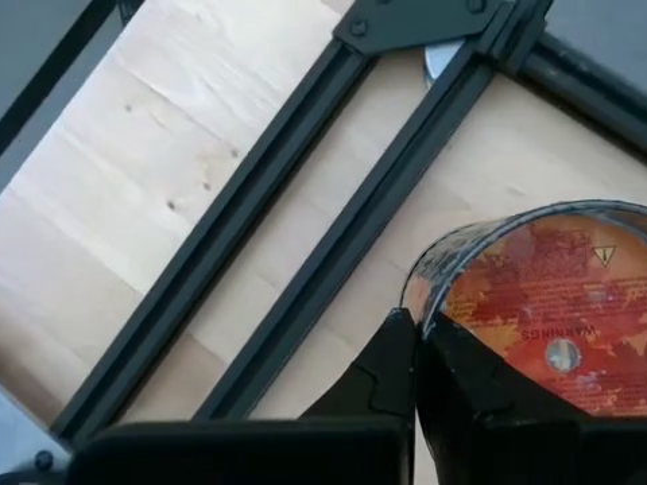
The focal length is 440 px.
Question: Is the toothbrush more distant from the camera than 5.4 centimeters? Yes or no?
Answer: Can't see any toothbrush.

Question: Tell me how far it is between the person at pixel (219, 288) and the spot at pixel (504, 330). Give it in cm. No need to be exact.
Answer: Can't see any person.

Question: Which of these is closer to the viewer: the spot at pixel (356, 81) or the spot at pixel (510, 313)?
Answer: The spot at pixel (510, 313).

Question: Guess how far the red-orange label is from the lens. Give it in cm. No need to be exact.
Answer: 12 centimeters.

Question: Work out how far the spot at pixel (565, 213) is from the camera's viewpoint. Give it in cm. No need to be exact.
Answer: 11 centimeters.

